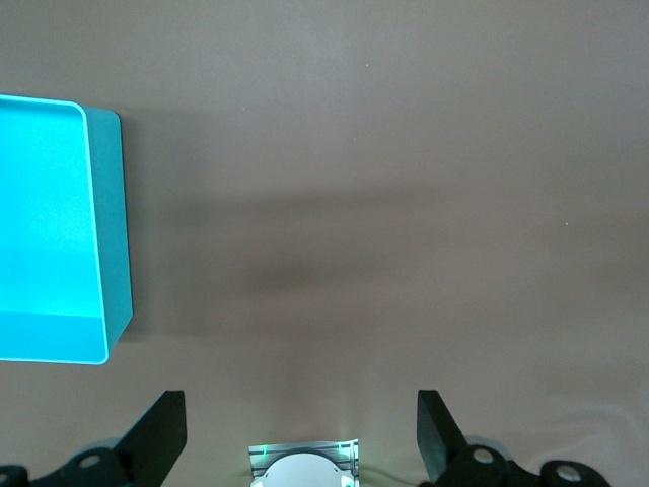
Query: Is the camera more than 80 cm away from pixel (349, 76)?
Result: No
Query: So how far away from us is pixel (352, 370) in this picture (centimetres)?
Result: 65.3
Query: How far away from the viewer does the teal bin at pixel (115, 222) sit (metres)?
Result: 0.502
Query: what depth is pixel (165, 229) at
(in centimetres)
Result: 55.8
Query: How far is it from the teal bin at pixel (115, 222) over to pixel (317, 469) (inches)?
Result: 20.4
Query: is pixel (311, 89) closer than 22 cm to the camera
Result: No
